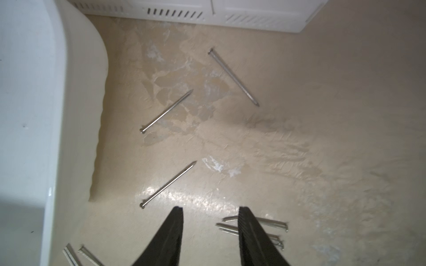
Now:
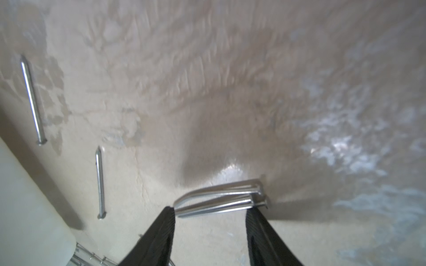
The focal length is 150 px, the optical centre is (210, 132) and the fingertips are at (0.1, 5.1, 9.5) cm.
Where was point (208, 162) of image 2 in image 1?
[266, 204]
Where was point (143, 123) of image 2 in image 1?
[243, 168]
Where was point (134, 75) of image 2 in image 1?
[257, 147]
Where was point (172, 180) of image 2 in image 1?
[236, 204]
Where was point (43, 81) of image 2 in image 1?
[192, 108]
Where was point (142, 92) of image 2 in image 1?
[256, 156]
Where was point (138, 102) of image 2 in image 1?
[249, 158]
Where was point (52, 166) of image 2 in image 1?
[124, 147]
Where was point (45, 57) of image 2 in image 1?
[208, 103]
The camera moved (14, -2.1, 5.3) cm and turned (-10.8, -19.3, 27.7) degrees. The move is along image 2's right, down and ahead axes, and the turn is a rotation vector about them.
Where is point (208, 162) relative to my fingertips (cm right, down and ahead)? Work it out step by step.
Same point in image 1: (266, 204)
Lens distortion: small
Without the rotation = (266, 204) rotated by (10.8, 19.3, -27.7) degrees = (355, 133)
Shift in x = 355 - 208 = 147 px
Pixels from centre = 355 - 210 = 145 px
Depth = (focal length * move right - pixels from centre * move ahead) / shift = (150 * 14 - 145 * 5.3) / 147 = (2100 - 768.5) / 147 = 1331.5 / 147 = 9.1 cm
Right of the camera = (x - centre x) * depth / focal length = (208 - 210) * 9.1 / 150 = -0.1 cm
Down from the camera = (y - centre y) * depth / focal length = (162 - 132) * 9.1 / 150 = 1.8 cm
Offset = (right, down, depth) - fingertips = (-0.1, 1.8, 9.1) - (0.1, 5.1, 9.5) = (-0.2, -3.3, -0.4) cm
Between the fingers? no
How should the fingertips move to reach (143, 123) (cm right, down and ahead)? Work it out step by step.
Same point in image 1: (243, 168)
Lens distortion: small
Without the rotation = (243, 168) rotated by (10.8, 19.3, -27.7) degrees = (308, 108)
Shift in x = 308 - 143 = 165 px
Pixels from centre = 308 - 210 = 98 px
Depth = (focal length * move right - pixels from centre * move ahead) / shift = (150 * 14 - 98 * 5.3) / 165 = (2100 - 519.4) / 165 = 1580.6 / 165 = 9.6 cm
Right of the camera = (x - centre x) * depth / focal length = (143 - 210) * 9.6 / 150 = -4.3 cm
Down from the camera = (y - centre y) * depth / focal length = (123 - 132) * 9.6 / 150 = -0.6 cm
Offset = (right, down, depth) - fingertips = (-4.3, -0.6, 9.6) - (0.1, 5.1, 9.5) = (-4.4, -5.7, 0.1) cm
Between the fingers? no
